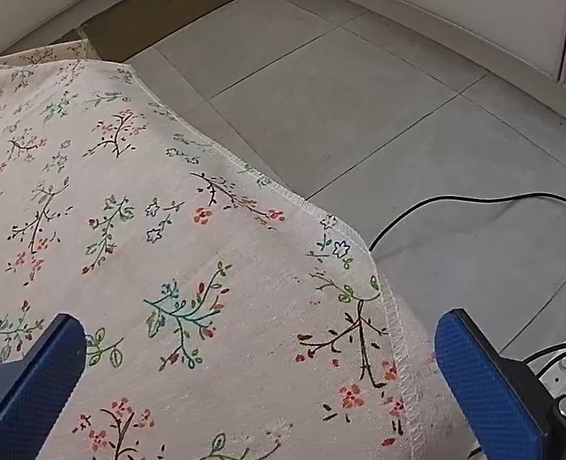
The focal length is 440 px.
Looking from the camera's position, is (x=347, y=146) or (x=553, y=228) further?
(x=347, y=146)

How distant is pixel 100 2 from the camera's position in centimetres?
108.7

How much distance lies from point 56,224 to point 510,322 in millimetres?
425

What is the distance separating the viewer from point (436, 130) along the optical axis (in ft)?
1.876

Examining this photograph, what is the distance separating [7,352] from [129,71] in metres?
0.303

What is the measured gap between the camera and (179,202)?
0.240m

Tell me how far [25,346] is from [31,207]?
0.365ft

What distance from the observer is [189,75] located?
79.0 cm

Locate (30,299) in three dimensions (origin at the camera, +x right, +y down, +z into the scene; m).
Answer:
(-0.150, 0.044, 0.228)

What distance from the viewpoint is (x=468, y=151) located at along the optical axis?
538mm

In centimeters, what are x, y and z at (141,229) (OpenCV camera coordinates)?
(-8.0, 0.0, 23.7)

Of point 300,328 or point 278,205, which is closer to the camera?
point 300,328

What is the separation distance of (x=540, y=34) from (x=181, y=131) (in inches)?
17.48

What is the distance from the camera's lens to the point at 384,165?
56.0 cm

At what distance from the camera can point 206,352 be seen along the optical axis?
7.37 inches

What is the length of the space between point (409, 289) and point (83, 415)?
362 millimetres

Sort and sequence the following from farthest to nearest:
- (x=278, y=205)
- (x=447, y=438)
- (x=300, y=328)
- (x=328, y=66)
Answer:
(x=328, y=66), (x=278, y=205), (x=300, y=328), (x=447, y=438)

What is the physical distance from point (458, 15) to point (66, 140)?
1.771 feet

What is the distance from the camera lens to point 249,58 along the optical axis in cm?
77.3

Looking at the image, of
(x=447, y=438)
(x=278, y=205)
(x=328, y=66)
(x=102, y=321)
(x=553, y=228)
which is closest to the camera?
(x=447, y=438)

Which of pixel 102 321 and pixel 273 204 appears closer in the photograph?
pixel 102 321

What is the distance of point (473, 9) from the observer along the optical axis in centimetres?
50.3

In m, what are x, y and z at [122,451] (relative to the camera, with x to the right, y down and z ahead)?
(-0.070, 0.100, 0.168)
